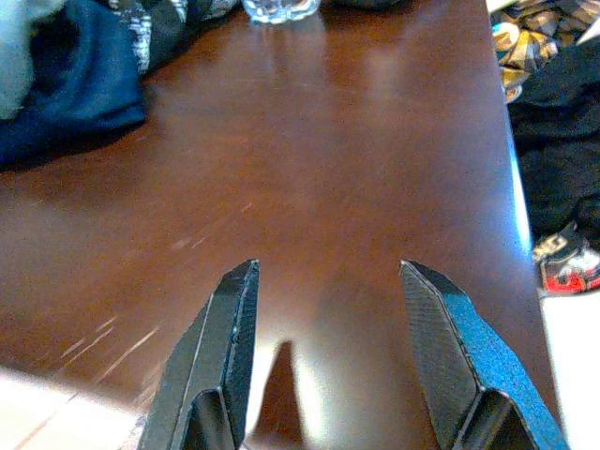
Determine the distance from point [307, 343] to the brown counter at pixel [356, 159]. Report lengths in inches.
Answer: ~4.7 inches
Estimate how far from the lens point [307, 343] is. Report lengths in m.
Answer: Around 0.145 meters.
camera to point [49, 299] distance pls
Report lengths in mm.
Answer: Maybe 177 millimeters.
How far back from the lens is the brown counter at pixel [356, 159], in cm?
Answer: The brown counter at pixel [356, 159] sits about 22.6 centimeters away.
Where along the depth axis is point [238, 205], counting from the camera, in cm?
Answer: Somewhere near 20.9 centimeters.
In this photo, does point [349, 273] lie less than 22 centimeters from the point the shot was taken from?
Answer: Yes.
